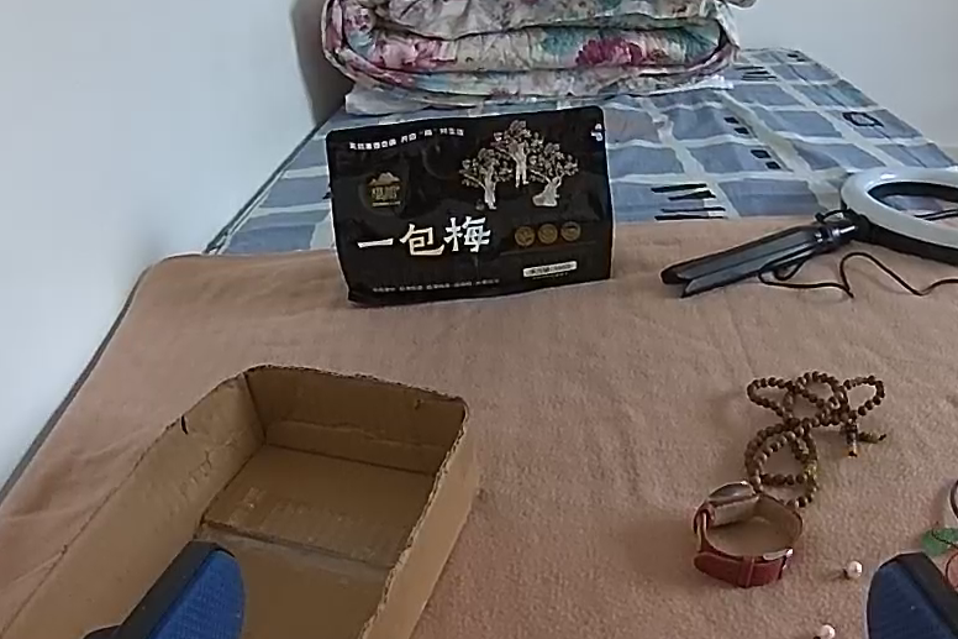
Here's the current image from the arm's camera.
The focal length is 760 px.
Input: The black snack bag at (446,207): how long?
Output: Estimated 23.4 cm.
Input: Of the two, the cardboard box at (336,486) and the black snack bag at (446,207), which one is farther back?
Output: The black snack bag is farther.
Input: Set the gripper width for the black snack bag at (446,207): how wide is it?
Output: About 15.4 cm across.
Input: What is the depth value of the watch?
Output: 40.4 cm or so.
